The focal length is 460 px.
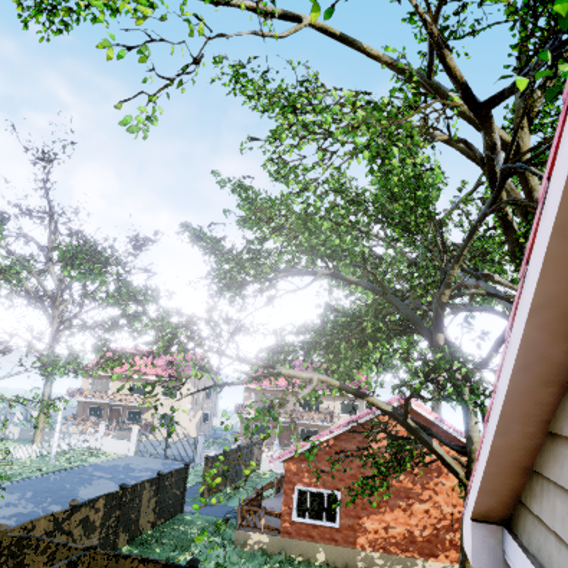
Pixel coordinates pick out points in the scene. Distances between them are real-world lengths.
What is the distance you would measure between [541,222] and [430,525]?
19.8 meters

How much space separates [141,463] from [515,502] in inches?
1541

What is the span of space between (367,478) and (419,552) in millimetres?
8674

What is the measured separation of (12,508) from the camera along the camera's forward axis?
24049 mm

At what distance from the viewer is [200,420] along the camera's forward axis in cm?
5686

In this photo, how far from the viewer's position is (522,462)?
2794 mm

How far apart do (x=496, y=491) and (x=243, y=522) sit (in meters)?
20.7

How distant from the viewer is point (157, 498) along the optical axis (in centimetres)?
2200

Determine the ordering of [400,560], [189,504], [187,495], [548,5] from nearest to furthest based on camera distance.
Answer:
1. [548,5]
2. [400,560]
3. [189,504]
4. [187,495]

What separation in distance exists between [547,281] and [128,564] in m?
14.0

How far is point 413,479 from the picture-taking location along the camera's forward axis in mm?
18841

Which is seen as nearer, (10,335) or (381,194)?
(381,194)

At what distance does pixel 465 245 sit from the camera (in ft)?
32.2

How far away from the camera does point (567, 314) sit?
6.50 feet

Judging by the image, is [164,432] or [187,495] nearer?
[187,495]

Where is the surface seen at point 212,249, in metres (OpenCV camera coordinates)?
(-2.35, -1.15, 15.36)

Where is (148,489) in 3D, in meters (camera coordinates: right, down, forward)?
(-6.14, 9.42, 21.27)

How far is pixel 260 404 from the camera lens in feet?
179

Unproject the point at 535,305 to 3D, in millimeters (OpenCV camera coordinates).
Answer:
(1111, 95, 1989)

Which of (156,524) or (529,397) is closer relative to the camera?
(529,397)

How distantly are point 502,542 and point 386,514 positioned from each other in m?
17.5

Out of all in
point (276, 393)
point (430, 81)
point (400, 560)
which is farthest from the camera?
point (276, 393)

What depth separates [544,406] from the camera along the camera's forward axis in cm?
241
